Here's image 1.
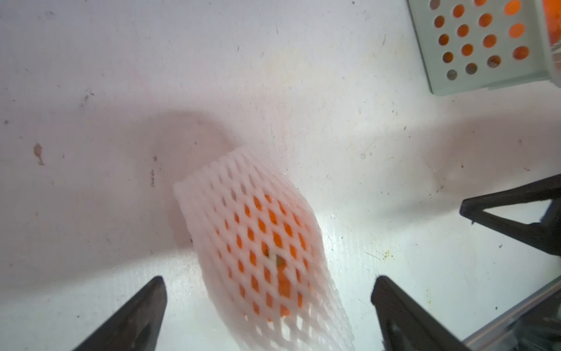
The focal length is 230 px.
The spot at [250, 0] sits 15.2 centimetres from the camera.
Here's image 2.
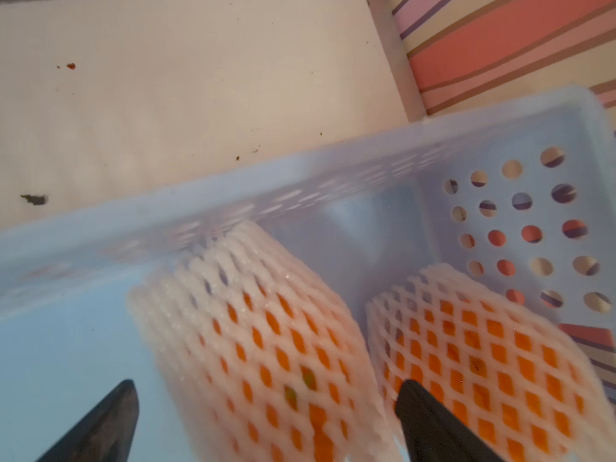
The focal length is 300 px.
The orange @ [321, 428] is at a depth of 8.4 centimetres.
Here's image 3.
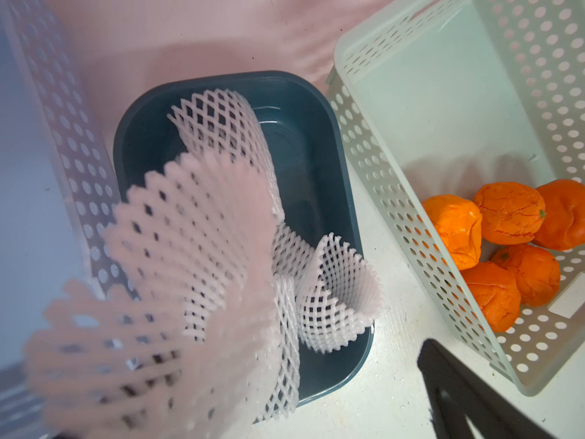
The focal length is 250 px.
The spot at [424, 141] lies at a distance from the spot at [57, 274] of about 38.5 centimetres.
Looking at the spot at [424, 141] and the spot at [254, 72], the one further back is the spot at [424, 141].
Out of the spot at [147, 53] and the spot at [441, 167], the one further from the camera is the spot at [441, 167].
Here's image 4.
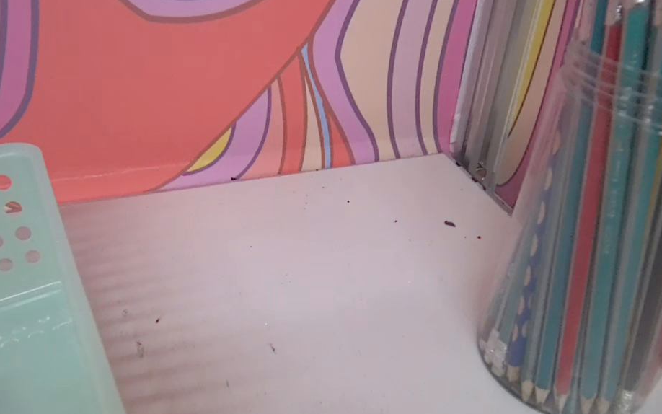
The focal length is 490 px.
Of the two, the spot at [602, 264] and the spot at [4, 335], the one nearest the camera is the spot at [602, 264].
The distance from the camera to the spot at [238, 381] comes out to 23.3 centimetres.
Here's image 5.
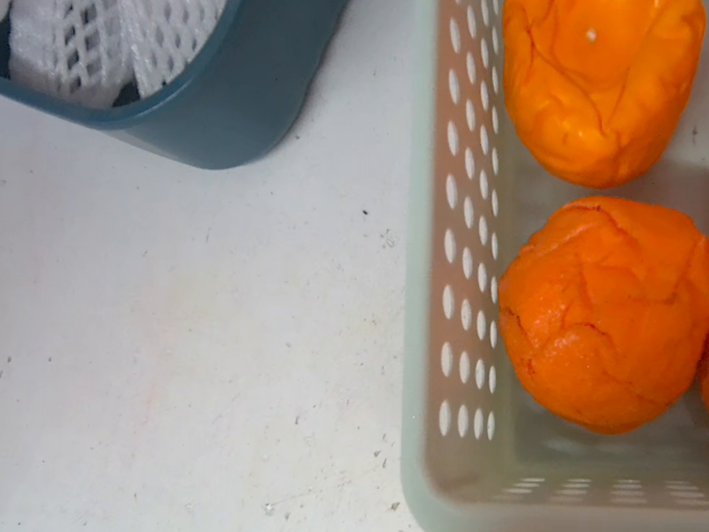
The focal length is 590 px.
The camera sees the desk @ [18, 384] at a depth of 31.8 centimetres.
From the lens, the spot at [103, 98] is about 27.9 centimetres away.
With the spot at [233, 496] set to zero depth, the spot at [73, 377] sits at 5.3 centimetres.
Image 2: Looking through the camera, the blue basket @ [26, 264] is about 4.5 centimetres away.
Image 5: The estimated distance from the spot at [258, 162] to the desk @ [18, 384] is 15.6 centimetres.
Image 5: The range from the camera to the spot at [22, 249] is 33.9 centimetres.
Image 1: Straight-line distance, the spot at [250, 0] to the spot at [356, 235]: 18.8 centimetres.
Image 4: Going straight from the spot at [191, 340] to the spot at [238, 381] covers 4.0 centimetres.
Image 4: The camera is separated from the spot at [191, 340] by 25.5 centimetres.
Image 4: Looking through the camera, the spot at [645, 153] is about 17.0 centimetres away.
